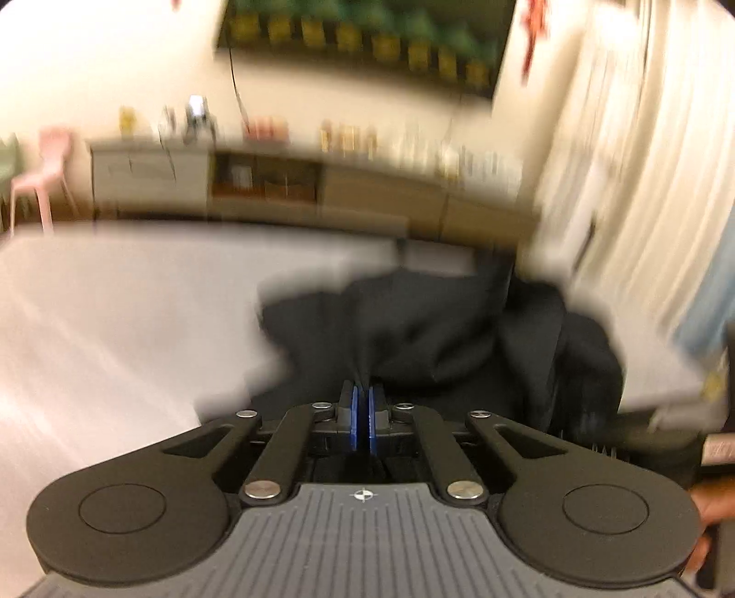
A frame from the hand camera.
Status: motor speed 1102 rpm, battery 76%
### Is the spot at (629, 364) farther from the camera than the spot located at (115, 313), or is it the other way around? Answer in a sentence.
Of the spot at (629, 364) and the spot located at (115, 313), the one sitting further away is the spot at (629, 364).

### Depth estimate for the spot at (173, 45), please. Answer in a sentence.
Along the camera's viewing axis, the spot at (173, 45) is 1.15 m out.

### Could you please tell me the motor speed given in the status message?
The motor speed is 1102 rpm.

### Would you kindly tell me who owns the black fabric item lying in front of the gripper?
Sorry, the photo can't show that.

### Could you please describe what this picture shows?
A black gripper is in front of a crumpled dark fabric item on a broad pale surface, with a long cabinet, a wall-mounted screen and pale curtains blurred in the background.

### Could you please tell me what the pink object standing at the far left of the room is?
It looks like a pink chair.

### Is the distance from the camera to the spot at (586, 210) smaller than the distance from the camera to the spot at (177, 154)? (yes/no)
no

